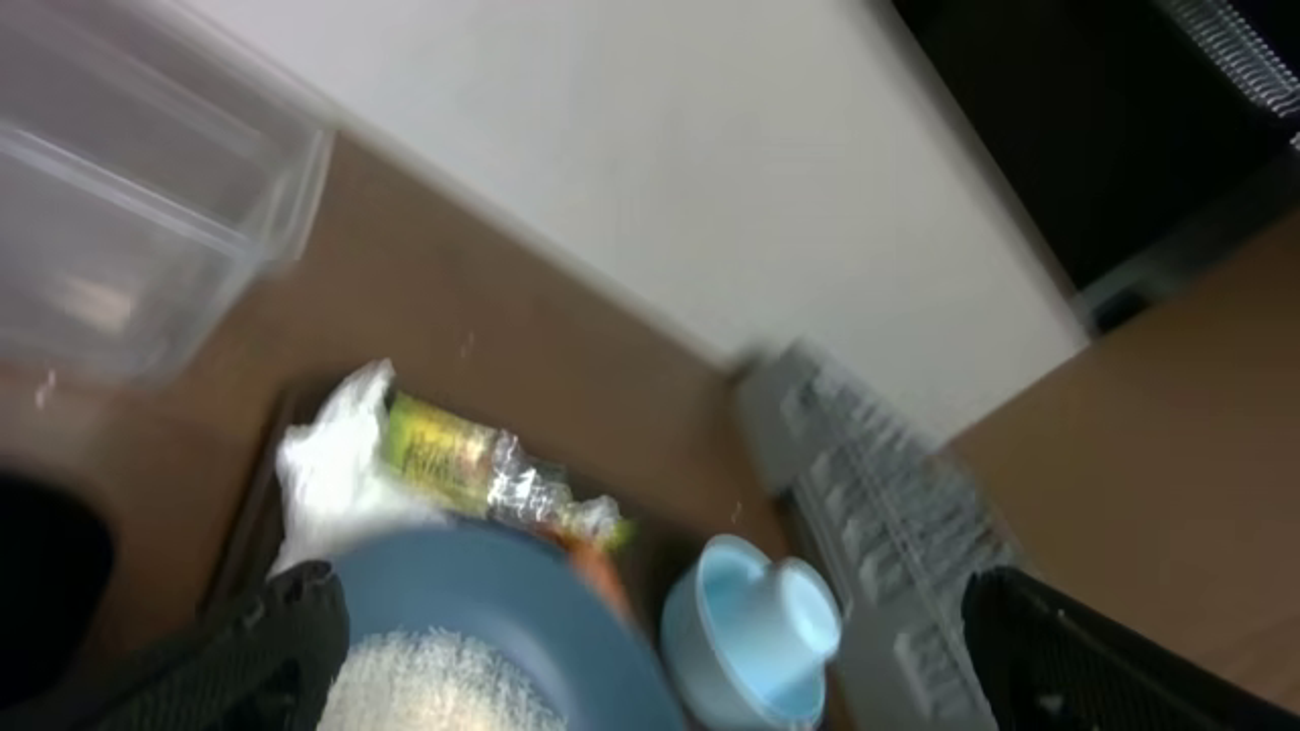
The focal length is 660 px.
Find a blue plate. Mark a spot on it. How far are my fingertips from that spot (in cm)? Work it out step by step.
Where the fingertips would meet: pixel (649, 600), depth ≈ 9.5 cm
Blue plate: pixel (472, 579), depth ≈ 31.0 cm
Forward = object depth - fingertip depth = 31.0 - 9.5 = 21.5 cm
Right of the fingertips ≈ -8.6 cm
Down from the fingertips ≈ 6.6 cm
Total distance = √(forward² + right² + down²) = √(21.5² + (-8.6)² + 6.6²) = 24.1 cm
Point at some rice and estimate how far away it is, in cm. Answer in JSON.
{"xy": [431, 681], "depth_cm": 28.1}
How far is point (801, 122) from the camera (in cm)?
64.6
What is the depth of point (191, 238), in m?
0.228
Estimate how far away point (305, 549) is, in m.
0.271
